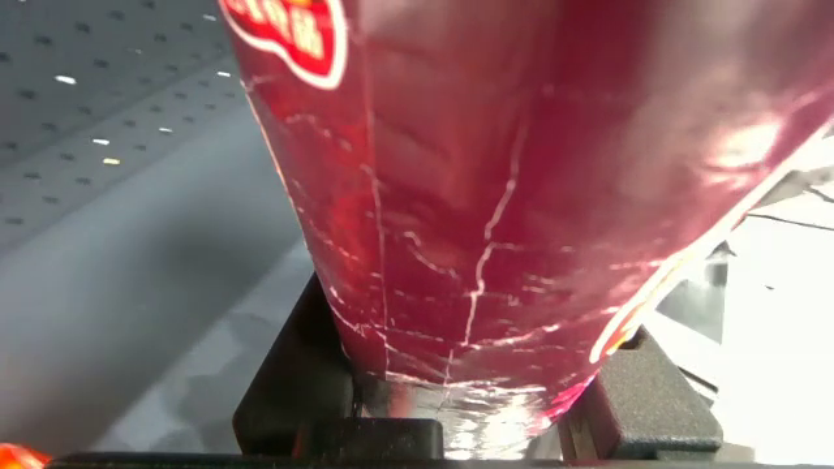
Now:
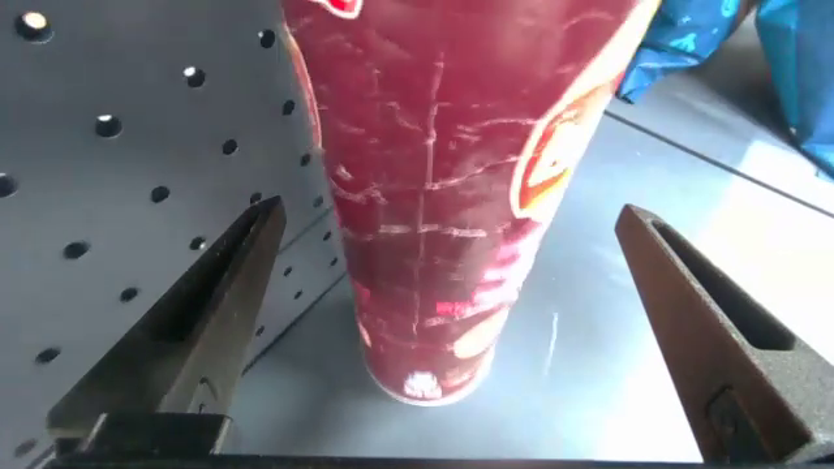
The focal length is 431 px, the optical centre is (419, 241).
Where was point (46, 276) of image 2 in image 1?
out of view
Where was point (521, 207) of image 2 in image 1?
moved
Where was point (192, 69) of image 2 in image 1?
out of view
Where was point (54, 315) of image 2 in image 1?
out of view
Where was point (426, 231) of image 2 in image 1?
moved
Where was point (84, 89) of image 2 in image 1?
out of view
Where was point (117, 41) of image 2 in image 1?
out of view
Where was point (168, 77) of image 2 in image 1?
out of view
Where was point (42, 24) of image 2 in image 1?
out of view
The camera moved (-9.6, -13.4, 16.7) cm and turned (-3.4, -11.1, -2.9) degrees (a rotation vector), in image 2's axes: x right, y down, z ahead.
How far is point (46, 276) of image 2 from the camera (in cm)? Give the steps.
In image 1: out of view, so can't triangulate
Depth ≈ 10.9 cm
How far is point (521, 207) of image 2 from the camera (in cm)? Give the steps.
In image 1: it moved, so can't triangulate
Depth ≈ 8.1 cm
